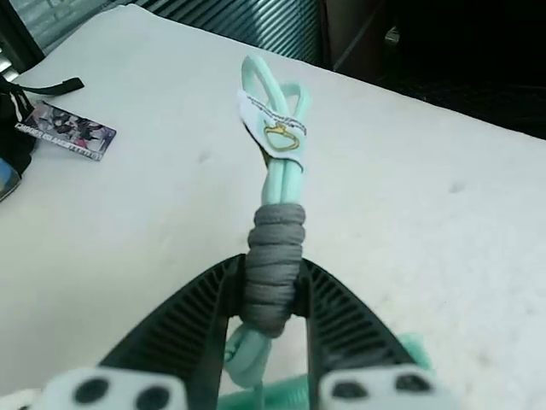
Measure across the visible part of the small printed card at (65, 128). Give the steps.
Actual size ≈ 4.0 cm
Edges: (59, 145), (71, 114)
Size in the image = √((71 - 59)² + (145 - 114)²) = 33 px
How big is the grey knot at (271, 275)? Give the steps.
Actual size ≈ 4.4 cm
Edges: (264, 333), (280, 203)
Size in the image = √((280 - 264)² + (333 - 203)²) = 131 px
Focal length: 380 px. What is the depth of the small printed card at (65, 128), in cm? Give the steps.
Depth = focal length × actual size / size in the image = 380 × 4.0 / 33 = 46.1 cm
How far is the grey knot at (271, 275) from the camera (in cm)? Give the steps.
Depth = focal length × actual size / size in the image = 380 × 4.4 / 131 = 12.8 cm
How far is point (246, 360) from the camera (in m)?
0.132
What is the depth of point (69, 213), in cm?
41.0
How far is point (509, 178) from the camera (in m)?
0.388
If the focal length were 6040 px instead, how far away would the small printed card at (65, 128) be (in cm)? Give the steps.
Depth = focal length × actual size / size in the image = 6040 × 4.0 / 33 = 732.1 cm
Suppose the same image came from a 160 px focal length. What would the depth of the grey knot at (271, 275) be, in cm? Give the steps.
Depth = focal length × actual size / size in the image = 160 × 4.4 / 131 = 5.4 cm
